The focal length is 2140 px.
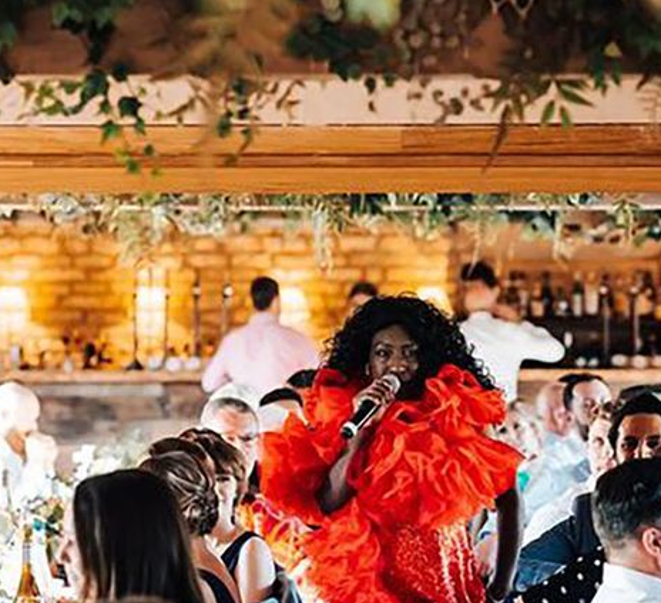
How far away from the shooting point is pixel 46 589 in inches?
247

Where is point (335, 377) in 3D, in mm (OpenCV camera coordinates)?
(15, 223, 6319)

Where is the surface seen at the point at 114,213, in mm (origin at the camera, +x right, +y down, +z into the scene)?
(-1012, -415, 10069)

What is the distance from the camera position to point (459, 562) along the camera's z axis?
603 cm

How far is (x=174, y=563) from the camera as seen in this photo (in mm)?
4266

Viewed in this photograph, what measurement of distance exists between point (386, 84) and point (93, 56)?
64 cm

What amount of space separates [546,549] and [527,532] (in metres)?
1.11

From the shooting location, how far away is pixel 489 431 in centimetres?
635

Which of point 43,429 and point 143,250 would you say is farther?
point 43,429

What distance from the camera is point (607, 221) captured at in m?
11.4

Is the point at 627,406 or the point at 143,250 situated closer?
the point at 627,406

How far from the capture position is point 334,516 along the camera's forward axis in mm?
6048

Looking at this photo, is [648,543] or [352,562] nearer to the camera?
[648,543]

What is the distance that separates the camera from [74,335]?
15.2 m

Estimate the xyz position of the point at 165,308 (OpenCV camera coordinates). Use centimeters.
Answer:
(-116, 5, 1515)

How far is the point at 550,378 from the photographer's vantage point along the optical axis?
47.1 ft

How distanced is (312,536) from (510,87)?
78.1 inches

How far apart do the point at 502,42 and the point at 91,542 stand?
1.35 metres

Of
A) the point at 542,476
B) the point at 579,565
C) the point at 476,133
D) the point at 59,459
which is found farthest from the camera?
the point at 59,459

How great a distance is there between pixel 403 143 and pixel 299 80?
6.14 feet

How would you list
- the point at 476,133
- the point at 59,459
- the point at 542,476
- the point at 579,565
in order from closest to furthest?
the point at 579,565
the point at 476,133
the point at 542,476
the point at 59,459

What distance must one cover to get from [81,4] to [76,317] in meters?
10.9

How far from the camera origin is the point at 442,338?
641 cm
